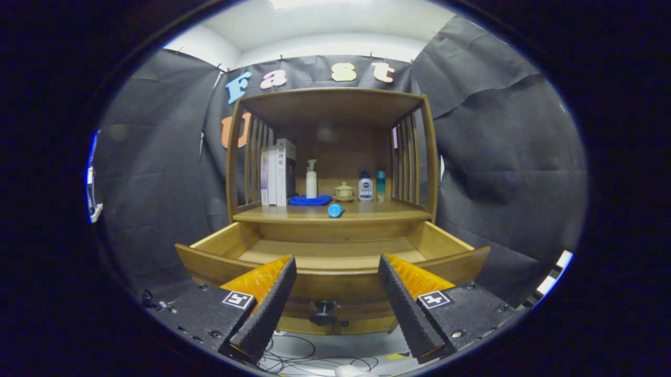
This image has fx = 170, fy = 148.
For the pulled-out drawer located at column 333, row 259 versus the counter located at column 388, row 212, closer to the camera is the pulled-out drawer.
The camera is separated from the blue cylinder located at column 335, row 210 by 40.7 cm.
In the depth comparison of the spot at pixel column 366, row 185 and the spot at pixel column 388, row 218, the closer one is the spot at pixel column 388, row 218.
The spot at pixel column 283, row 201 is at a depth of 57.6 cm.
